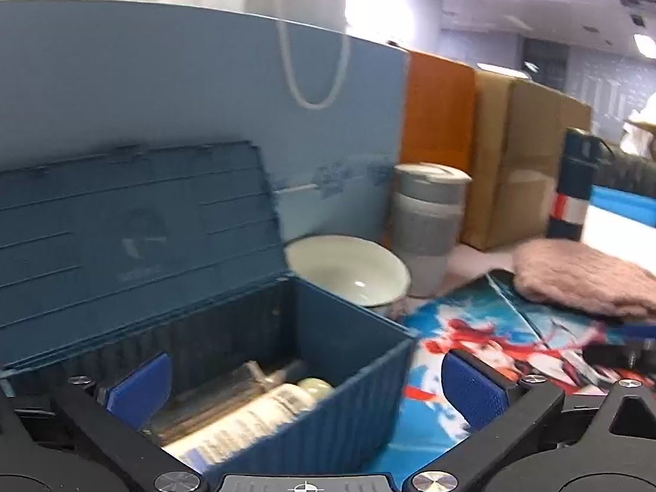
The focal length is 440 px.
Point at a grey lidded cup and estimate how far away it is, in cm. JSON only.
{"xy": [430, 223], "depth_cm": 45.4}
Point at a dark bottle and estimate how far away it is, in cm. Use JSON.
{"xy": [575, 188], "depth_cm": 57.6}
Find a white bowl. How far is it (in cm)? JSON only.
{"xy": [348, 269], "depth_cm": 36.0}
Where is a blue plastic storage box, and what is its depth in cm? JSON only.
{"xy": [342, 406], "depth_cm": 20.5}
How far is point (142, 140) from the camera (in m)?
0.24
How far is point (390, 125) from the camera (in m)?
0.45
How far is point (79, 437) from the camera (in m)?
0.07
